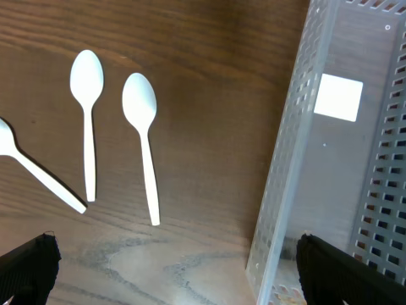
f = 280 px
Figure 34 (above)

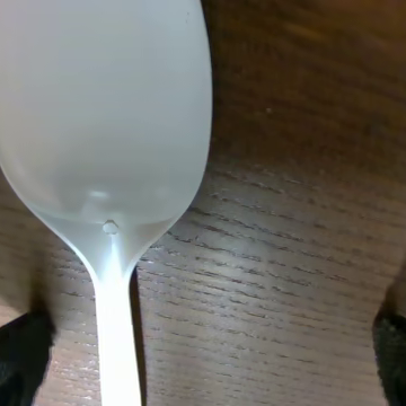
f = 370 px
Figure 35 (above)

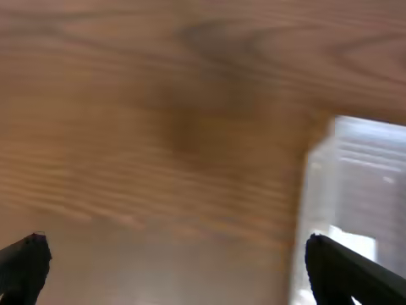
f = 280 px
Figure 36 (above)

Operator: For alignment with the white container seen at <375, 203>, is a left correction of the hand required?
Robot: no
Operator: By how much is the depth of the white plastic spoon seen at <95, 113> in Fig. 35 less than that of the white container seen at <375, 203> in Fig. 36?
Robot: 24.3 cm
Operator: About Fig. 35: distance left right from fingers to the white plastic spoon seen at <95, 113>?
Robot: left 1.8 cm
